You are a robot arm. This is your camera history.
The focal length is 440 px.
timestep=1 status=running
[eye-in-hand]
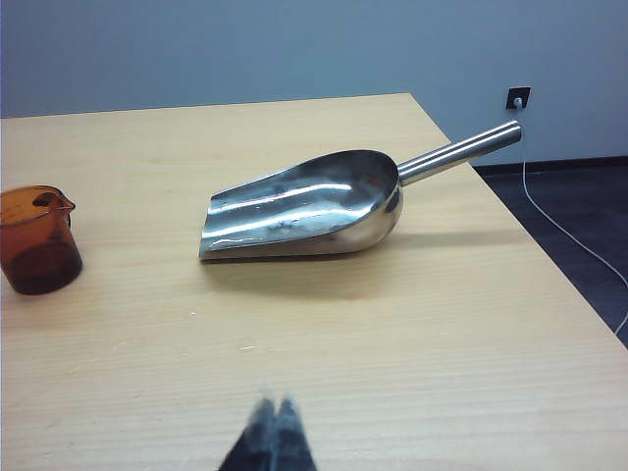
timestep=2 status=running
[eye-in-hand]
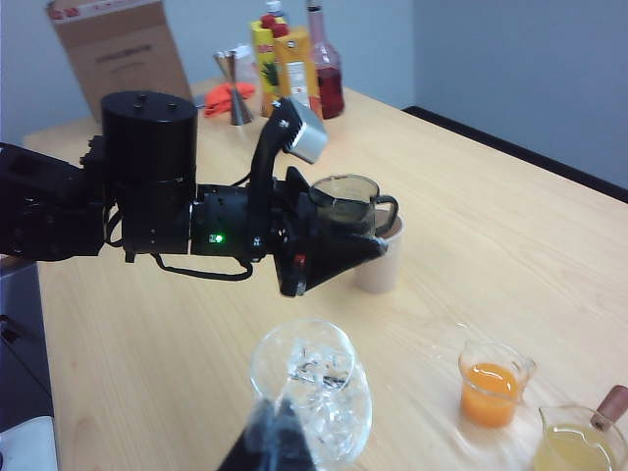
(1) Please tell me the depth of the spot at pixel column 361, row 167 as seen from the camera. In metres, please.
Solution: Roughly 0.856 m.
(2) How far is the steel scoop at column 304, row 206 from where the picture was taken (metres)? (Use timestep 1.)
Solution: Roughly 0.381 m.
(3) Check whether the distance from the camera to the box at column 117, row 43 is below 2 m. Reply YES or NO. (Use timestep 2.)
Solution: YES.
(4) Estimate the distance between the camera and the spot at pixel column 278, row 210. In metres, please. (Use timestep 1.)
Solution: Roughly 0.380 m.
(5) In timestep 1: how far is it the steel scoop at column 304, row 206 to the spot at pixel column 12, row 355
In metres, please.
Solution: Roughly 0.229 m.
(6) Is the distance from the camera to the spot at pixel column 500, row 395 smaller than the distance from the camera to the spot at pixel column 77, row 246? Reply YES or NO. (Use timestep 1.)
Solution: YES.
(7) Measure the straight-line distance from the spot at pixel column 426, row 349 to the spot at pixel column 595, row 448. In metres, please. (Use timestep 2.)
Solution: Roughly 0.179 m.
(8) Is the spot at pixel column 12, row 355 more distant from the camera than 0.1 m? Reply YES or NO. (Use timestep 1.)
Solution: YES.
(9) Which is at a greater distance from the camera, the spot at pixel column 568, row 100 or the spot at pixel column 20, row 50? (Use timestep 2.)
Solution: The spot at pixel column 568, row 100.
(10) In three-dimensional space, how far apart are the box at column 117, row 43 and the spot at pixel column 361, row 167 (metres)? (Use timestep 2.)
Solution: Roughly 0.581 m.
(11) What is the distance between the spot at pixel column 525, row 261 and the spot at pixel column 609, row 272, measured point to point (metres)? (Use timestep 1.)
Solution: Roughly 1.430 m.
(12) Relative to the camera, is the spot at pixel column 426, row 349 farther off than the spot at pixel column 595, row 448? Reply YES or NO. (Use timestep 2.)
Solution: YES.
